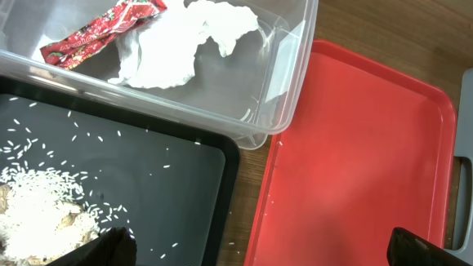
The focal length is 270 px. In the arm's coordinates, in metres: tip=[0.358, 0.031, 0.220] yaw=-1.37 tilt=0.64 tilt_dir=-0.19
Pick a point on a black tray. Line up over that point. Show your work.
Black tray: at (175, 200)
Where the gripper would land: (207, 199)
Gap right in the image: about -0.037 m
Gap up in the image: about -0.001 m
Image right, in the arm's axes = (cos(yaw), sin(yaw)) = (cos(-1.37), sin(-1.37)) = (0.199, -0.980)
Image up, in the arm's axes = (-sin(yaw), cos(yaw)) = (0.980, 0.199)
Move = gap right * image right + gap up * image up = -0.037 * (0.199, -0.980) + (-0.001) * (0.980, 0.199) = (-0.008, 0.036) m
Goal = tip + move = (0.358, 0.031) + (-0.008, 0.036) = (0.350, 0.067) m
Distance to move = sqrt((-0.008)^2 + 0.036^2) = 0.037 m
Lined up before the move (within 0.02 m)? 0.037 >= 0.02, so no
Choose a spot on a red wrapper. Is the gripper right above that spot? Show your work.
Red wrapper: at (66, 53)
Where the gripper would land: (207, 199)
Gap right in the image: about -0.149 m
Gap up in the image: about 0.148 m
Image right, in the arm's axes = (cos(yaw), sin(yaw)) = (cos(-1.37), sin(-1.37)) = (0.199, -0.980)
Image up, in the arm's axes = (-sin(yaw), cos(yaw)) = (0.980, 0.199)
Move = gap right * image right + gap up * image up = -0.149 * (0.199, -0.980) + 0.148 * (0.980, 0.199) = (0.115, 0.175) m
Goal = tip + move = (0.358, 0.031) + (0.115, 0.175) = (0.473, 0.206) m
Distance to move = sqrt(0.115^2 + 0.175^2) = 0.209 m
Lined up (within 0.02 m)? 0.209 >= 0.02, so no
